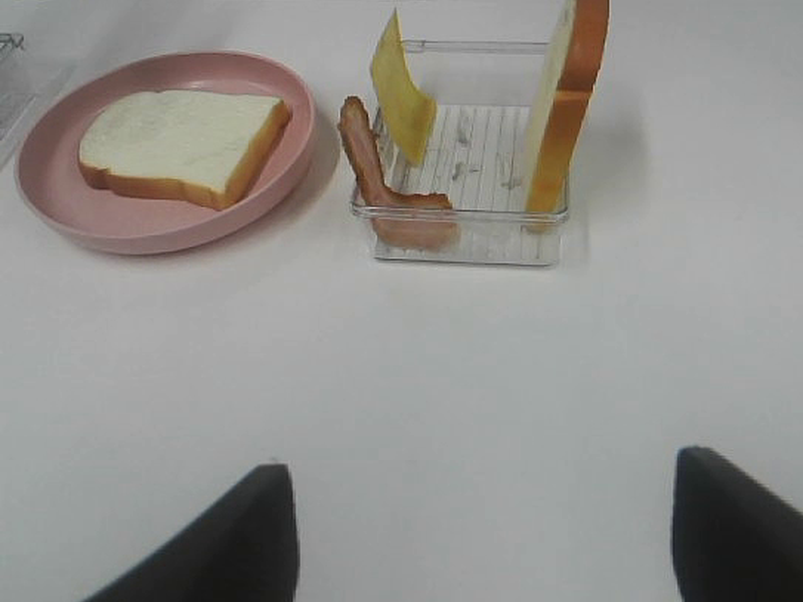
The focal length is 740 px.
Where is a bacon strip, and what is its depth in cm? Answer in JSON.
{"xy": [429, 234], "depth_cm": 46.1}
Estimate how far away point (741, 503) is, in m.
0.10
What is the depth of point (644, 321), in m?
0.44
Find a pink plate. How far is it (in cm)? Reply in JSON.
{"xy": [99, 219], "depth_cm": 50.3}
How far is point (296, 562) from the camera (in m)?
0.12
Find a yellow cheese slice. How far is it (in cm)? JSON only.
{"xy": [408, 111], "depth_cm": 54.2}
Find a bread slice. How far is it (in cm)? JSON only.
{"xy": [192, 145], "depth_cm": 51.8}
